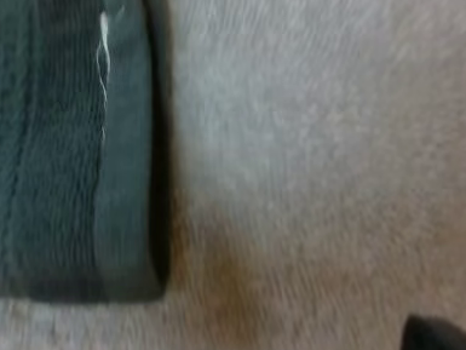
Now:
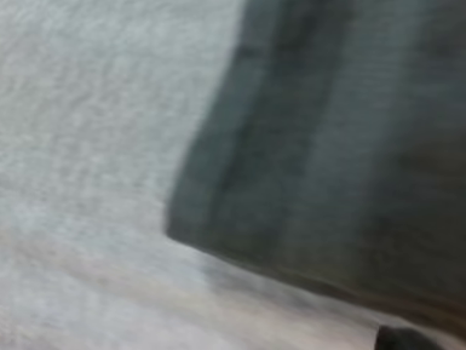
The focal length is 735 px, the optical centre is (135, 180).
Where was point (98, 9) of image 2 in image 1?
out of view
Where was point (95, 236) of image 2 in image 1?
out of view
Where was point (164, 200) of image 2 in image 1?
out of view
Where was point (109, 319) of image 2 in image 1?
out of view
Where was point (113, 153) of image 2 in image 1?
out of view
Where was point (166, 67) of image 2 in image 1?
out of view
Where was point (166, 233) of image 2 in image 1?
out of view
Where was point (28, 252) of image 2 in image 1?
out of view
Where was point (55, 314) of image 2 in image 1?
out of view
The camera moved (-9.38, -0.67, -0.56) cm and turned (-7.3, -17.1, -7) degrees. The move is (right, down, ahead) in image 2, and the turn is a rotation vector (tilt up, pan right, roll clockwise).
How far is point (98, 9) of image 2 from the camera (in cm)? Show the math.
In image 1: out of view, so can't triangulate
Estimated depth: about 35.0 cm
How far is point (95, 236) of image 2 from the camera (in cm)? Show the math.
In image 1: out of view, so can't triangulate
Estimated depth: about 35.5 cm
